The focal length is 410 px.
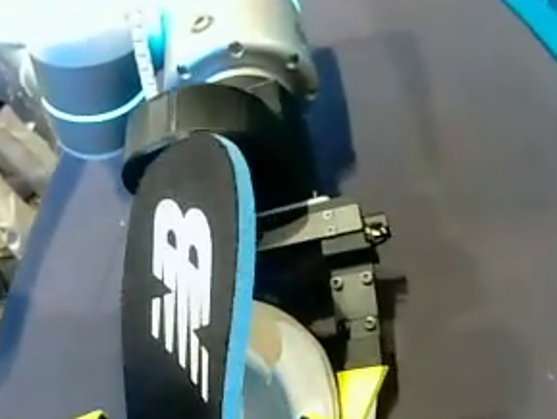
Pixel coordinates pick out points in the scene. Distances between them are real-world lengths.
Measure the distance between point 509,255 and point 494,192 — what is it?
0.05 metres

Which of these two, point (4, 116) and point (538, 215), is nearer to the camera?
point (538, 215)

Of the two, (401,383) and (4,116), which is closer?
(401,383)

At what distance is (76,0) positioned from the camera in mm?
240

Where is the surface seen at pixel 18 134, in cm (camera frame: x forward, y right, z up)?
(125.3, -93.0, 31.0)

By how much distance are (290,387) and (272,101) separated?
0.423 ft

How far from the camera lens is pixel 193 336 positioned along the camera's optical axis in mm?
108

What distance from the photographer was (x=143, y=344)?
12.0cm

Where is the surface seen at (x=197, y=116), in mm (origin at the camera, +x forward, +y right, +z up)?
(149, -29, 35)

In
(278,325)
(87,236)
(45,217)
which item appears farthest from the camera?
(45,217)

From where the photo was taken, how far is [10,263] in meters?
2.02

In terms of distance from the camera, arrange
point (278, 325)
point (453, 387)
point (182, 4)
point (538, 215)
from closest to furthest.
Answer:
point (278, 325), point (453, 387), point (538, 215), point (182, 4)

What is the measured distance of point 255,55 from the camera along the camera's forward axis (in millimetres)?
217

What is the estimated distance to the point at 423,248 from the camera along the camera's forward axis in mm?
235

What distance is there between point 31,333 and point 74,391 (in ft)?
0.39

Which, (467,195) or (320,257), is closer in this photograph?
(320,257)

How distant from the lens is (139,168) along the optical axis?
154 millimetres

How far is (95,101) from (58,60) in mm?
50

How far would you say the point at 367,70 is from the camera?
354mm

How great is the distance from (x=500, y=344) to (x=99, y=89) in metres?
0.31

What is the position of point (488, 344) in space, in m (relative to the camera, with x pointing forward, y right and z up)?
(0.186, 0.114, -0.065)

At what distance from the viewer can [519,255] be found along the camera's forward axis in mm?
205
